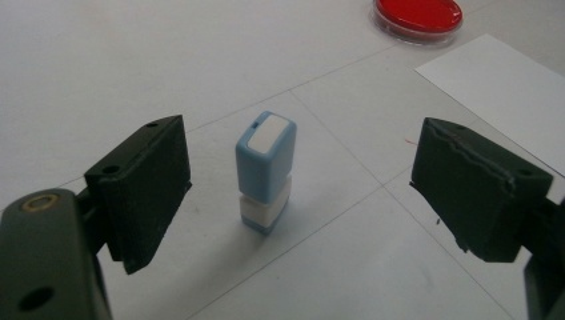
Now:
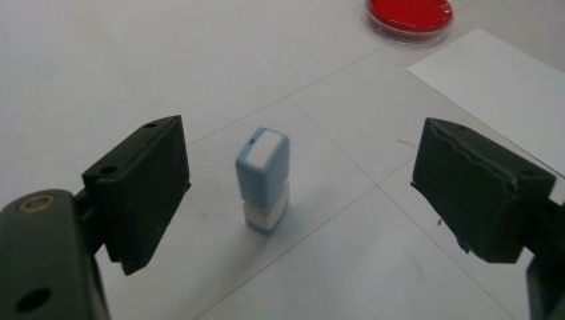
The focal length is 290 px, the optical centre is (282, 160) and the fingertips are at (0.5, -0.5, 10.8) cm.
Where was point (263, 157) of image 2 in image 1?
[267, 143]
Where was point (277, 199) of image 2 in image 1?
[278, 193]
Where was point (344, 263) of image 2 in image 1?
[346, 267]
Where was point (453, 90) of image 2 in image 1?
[462, 92]
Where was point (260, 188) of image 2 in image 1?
[262, 178]
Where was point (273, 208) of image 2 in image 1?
[273, 204]
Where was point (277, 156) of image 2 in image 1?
[283, 143]
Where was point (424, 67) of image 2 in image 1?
[432, 68]
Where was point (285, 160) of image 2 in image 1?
[291, 149]
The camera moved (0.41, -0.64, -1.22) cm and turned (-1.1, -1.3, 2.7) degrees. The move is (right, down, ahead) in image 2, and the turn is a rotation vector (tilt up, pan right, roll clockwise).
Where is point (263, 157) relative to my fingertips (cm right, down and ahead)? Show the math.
Match in image 1: (267, 143)
Lens distortion: small
Corrected for the turn = (267, 143) rotated by (1.1, 1.3, -2.7) degrees = (273, 138)
Disparity in y = 138 − 157 = -19 px
Pixels from centre = 138 − 160 = -22 px
Depth = (focal length × move down − pixels from centre × move ahead) / disparity = (290 × (-0.64) − (-22) × (-1.22)) / (-19) = (-185.6 − 26.84) / (-19) = -212.44 / (-19) = 11.2 cm
Right of the camera = (x − centre x) × depth / focal length = (263 − 282) × 11.2 / 290 = -0.7 cm
Down from the camera = (y − centre y) × depth / focal length = (157 − 160) × 11.2 / 290 = -0.1 cm
Offset = (right, down, depth) − fingertips = (-0.7, -0.1, 11.2) − (0.5, -0.5, 10.8) = (-1.2, 0.4, 0.4) cm
If I closed now, would that point be between the fingertips? yes
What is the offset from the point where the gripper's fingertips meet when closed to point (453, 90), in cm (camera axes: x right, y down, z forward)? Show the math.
Match in image 1: (462, 92)
Lens distortion: small
Corrected for the turn = (462, 92) rotated by (1.1, 1.3, -2.7) degrees = (469, 76)
Disparity in x = 469 − 453 = 16 px
Pixels from centre = 469 − 282 = 187 px
Depth = (focal length × move right − pixels from centre × move ahead) / disparity = (290 × 0.41 − 187 × (-1.22)) / 16 = (118.9 − (-228.14)) / 16 = 347.04 / 16 = 21.7 cm
Right of the camera = (x − centre x) × depth / focal length = (453 − 282) × 21.7 / 290 = 12.8 cm
Down from the camera = (y − centre y) × depth / focal length = (90 − 160) × 21.7 / 290 = -5.2 cm
Offset = (right, down, depth) − fingertips = (12.8, -5.2, 21.7) − (0.5, -0.5, 10.8) = (12.3, -4.7, 10.9) cm
If I closed now, would that point be between the fingertips? no
